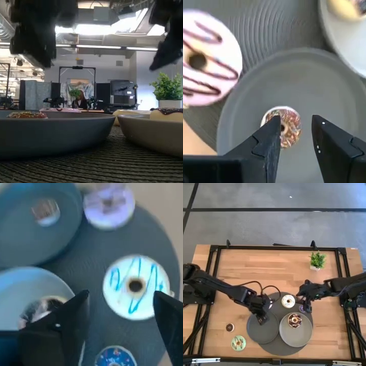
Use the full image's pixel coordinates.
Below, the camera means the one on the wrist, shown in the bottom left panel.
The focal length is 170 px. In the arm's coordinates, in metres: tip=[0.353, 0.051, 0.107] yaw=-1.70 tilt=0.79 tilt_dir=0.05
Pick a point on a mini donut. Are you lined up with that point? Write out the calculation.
Mini donut: pixel (115, 356)
Where the gripper would land if it went straight down: (131, 324)
Gap right in the image ≈ -0.020 m
Gap up in the image ≈ -0.038 m
Image right, in the arm's axes = (cos(yaw), sin(yaw)) = (cos(-1.70), sin(-1.70)) = (-0.129, -0.992)
Image up, in the arm's axes = (-sin(yaw), cos(yaw)) = (0.992, -0.129)
Move = gap right × image right + gap up × image up = -0.020 × (-0.129, -0.992) + (-0.038) × (0.992, -0.129) = (-0.035, 0.025) m
Target = tip + move = (0.353, 0.051) + (-0.035, 0.025) = (0.318, 0.076) m
Length of the move = √((-0.035)² + 0.025²) = 0.043 m
Lined up (within 0.02 m)? 0.043 ≥ 0.02, so no
